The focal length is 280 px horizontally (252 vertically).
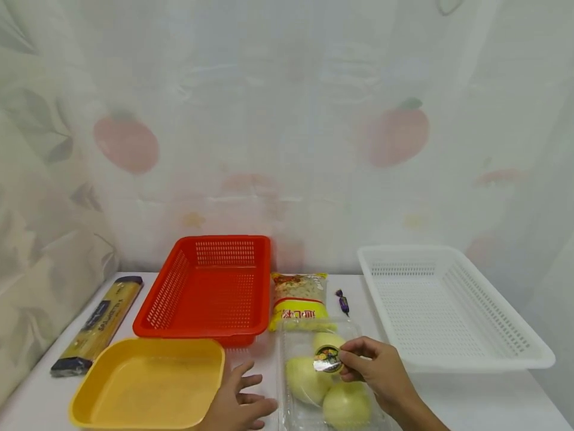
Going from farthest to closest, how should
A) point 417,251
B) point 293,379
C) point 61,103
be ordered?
point 417,251 > point 61,103 > point 293,379

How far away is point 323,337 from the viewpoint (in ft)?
1.93

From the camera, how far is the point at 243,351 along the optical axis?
612 mm

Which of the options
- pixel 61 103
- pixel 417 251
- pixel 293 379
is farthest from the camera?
pixel 417 251

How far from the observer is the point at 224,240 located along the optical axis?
0.83 m

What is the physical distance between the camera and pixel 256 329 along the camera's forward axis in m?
0.54

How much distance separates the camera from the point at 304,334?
589mm

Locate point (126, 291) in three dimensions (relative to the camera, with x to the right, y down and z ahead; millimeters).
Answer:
(-433, 228, 736)

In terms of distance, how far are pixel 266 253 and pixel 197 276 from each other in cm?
25.6

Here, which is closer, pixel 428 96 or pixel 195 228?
pixel 428 96

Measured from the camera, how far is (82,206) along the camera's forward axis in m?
0.65

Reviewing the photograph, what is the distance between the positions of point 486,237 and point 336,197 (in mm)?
405

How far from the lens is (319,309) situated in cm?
66.9

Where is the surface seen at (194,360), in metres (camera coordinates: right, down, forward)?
(-0.196, 0.340, 0.586)

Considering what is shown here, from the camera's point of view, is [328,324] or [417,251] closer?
[328,324]

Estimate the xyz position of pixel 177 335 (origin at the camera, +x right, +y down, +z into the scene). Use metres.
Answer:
(-0.213, 0.259, 0.536)

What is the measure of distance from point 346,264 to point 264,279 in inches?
12.22

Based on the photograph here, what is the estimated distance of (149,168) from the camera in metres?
0.69

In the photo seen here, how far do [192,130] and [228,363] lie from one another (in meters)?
0.57

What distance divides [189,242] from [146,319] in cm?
29.2

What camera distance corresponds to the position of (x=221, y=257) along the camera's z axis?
0.84 m

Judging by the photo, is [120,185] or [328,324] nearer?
[328,324]

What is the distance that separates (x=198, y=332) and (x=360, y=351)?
0.30m
